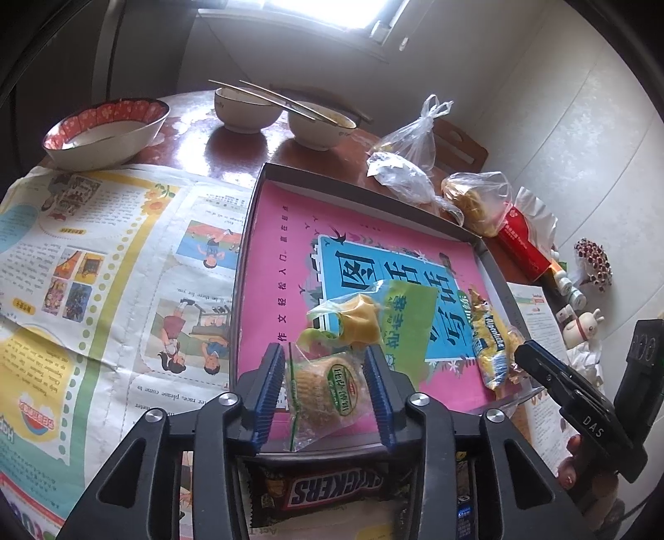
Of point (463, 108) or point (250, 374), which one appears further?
point (463, 108)

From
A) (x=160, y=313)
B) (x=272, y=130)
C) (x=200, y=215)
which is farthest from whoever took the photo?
(x=272, y=130)

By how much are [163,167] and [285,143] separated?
0.200 meters

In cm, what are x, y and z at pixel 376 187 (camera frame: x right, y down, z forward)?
(7.5, -14.8, 36.8)

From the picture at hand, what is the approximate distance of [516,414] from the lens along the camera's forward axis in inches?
7.89

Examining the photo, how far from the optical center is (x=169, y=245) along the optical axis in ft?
0.545

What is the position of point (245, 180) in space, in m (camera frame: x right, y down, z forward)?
(-0.090, -0.114, 0.255)

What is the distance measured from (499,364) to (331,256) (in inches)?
6.98

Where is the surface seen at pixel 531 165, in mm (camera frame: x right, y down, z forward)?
(913, -533, 776)

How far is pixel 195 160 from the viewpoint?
0.244 meters

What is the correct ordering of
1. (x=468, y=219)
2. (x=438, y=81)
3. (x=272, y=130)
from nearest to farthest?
(x=272, y=130), (x=468, y=219), (x=438, y=81)

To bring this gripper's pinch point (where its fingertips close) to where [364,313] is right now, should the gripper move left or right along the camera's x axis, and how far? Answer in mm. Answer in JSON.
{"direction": "right", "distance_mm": 23}

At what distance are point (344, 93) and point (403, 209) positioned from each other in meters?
1.064

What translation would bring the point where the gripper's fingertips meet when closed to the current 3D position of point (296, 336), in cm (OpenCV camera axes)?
(-1.9, -0.2, 2.7)

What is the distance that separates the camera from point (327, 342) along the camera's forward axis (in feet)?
0.491

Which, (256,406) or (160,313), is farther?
(160,313)

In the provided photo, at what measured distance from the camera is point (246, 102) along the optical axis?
0.898 ft

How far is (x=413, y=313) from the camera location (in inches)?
6.91

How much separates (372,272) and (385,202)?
95mm

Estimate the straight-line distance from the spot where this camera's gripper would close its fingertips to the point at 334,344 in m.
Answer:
0.019

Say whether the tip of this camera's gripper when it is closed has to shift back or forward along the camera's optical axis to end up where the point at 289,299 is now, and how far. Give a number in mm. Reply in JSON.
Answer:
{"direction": "forward", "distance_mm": 41}

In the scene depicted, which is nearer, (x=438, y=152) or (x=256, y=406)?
(x=256, y=406)

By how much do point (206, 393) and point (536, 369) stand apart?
0.235m

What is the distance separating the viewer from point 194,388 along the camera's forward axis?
122 mm

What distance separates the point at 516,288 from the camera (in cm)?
37.1

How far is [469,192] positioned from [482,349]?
335mm

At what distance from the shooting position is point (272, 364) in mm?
97
